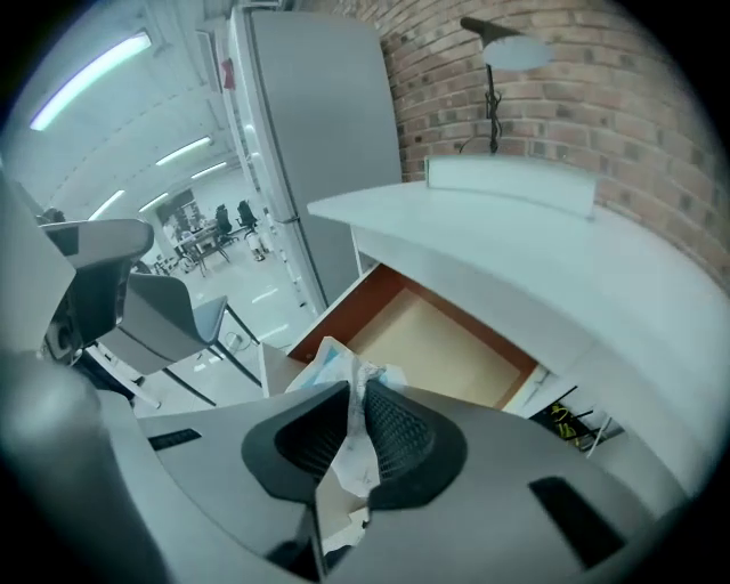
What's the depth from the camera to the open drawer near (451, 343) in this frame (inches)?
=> Around 11.0in.
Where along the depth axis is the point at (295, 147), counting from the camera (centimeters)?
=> That's 42.3cm.
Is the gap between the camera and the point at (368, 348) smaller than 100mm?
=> No
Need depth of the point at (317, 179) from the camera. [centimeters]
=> Somewhere near 50.9cm.
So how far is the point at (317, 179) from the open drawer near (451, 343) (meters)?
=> Somewhere around 0.609m.
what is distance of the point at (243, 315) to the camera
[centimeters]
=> Estimated at 146.3cm.
